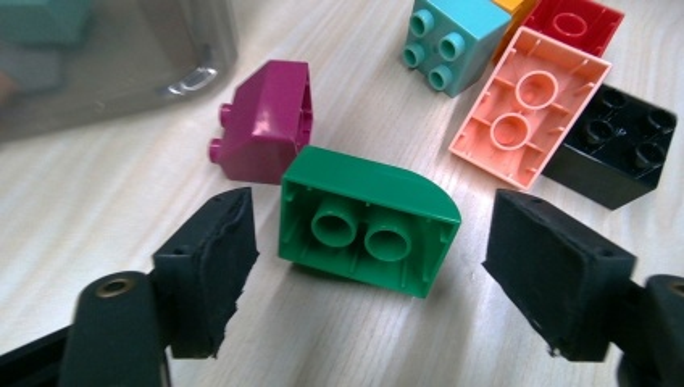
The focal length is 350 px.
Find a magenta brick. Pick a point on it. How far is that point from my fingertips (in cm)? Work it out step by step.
Where the fingertips would meet: at (371, 216), depth ≈ 11.4 cm
Magenta brick: at (266, 121), depth ≈ 11.2 cm
Forward = object depth − fingertip depth = 11.2 − 11.4 = -0.2 cm
Right of the fingertips ≈ -3.3 cm
Down from the fingertips ≈ -3.0 cm
Straight-line distance = √(forward² + right² + down²) = √((-0.2)² + (-3.3)² + (-3.0)²) = 4.5 cm
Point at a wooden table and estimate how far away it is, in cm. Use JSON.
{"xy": [97, 210], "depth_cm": 12.8}
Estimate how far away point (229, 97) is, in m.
0.15
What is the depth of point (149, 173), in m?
0.14
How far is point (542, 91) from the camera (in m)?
0.12
